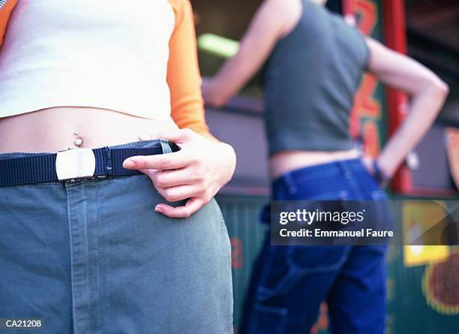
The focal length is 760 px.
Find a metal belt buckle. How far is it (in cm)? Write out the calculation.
Location: (75, 163)
Endpoints: (55, 167), (94, 160)
Size in the image = √((94 - 55)² + (167 - 160)²) = 40 px
Actual size ≈ 5.3 cm
Distance = focal length × actual size / size in the image = 760 × 5.3 / 40 = 100.7 cm
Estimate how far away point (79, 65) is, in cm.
106.8
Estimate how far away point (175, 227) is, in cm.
106.0
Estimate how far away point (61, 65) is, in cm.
106.1
